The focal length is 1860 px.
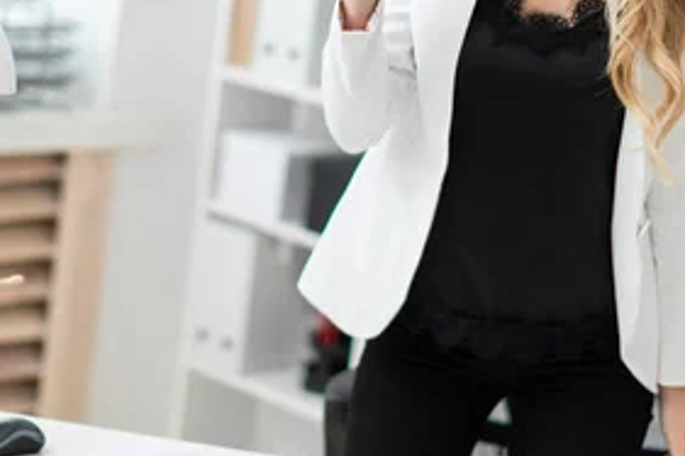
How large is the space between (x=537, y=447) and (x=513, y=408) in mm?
71

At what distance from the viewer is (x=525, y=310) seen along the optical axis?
2314 millimetres

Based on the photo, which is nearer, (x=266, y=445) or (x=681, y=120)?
(x=681, y=120)

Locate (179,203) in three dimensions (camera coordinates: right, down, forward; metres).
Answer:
(-0.37, -0.06, 4.22)

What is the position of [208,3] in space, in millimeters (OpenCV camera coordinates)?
(-303, -507, 4183)

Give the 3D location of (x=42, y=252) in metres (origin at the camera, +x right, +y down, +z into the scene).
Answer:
(-0.64, 0.05, 3.95)

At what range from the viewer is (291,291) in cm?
403

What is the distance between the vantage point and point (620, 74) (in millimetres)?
2252

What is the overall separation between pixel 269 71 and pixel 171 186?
1.42ft

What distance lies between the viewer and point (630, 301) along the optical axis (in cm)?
230

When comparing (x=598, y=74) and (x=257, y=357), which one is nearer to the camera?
(x=598, y=74)

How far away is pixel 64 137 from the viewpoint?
12.7 feet

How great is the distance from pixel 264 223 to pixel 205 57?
18.9 inches

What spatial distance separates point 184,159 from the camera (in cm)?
419

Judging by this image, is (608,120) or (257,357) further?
(257,357)

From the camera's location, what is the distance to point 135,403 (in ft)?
14.0

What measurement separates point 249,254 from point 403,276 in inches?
63.1

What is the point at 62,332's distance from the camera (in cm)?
400

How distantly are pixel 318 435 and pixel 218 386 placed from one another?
0.85ft

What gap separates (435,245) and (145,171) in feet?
6.12

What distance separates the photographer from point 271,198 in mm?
3915
